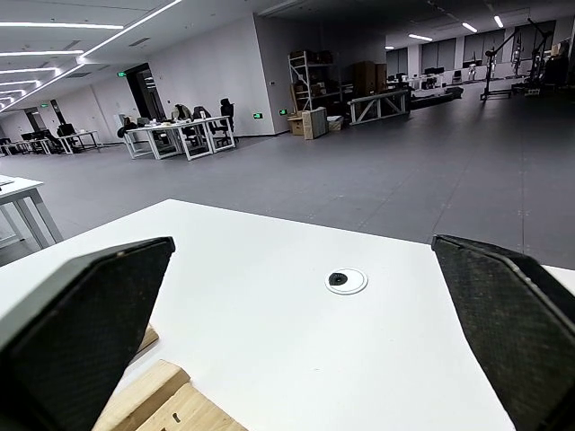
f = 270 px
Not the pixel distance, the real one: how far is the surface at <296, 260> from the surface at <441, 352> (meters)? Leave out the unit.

0.240

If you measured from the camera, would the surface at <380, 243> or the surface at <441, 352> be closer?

surface at <441, 352>

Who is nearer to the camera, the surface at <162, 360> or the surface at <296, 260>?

surface at <162, 360>

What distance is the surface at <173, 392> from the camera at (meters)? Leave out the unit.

0.267

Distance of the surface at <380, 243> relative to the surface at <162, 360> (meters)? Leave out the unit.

0.345

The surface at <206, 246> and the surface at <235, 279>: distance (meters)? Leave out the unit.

0.156

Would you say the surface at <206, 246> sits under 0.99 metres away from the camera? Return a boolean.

true

